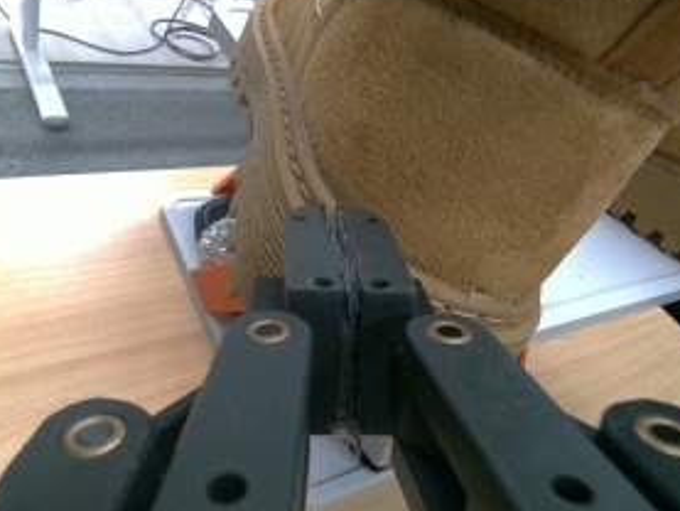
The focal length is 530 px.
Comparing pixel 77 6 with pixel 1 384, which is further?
pixel 77 6

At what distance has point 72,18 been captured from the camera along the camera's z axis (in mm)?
1712

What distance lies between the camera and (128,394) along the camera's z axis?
30.2 cm

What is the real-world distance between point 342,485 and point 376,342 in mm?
255

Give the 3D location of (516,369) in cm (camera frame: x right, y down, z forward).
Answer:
(2.3, 1.5, 7.1)

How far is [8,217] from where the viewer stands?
34.9 centimetres

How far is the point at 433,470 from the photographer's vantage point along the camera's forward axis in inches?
3.12

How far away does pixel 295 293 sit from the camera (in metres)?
0.085

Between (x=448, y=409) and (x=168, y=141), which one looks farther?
(x=168, y=141)

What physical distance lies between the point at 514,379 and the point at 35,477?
0.056 m

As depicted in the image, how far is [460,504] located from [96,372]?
0.282 m

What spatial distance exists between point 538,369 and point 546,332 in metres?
0.273

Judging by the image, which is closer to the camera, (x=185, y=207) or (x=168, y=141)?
(x=185, y=207)

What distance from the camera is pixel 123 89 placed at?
5.164ft

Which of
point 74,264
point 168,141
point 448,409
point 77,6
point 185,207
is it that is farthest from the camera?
point 77,6

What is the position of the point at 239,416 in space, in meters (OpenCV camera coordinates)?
(-0.011, 0.018, 0.058)

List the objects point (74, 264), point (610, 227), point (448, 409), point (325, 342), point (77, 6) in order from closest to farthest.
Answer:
point (448, 409), point (325, 342), point (610, 227), point (74, 264), point (77, 6)

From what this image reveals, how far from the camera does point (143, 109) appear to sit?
5.070 feet

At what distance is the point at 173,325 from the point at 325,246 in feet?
0.905

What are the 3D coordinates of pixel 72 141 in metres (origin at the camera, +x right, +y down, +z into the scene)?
(-0.698, -0.298, 1.326)

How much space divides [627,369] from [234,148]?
1304 millimetres

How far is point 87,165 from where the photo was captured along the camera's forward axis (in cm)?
129.1

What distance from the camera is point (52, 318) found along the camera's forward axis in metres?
0.314
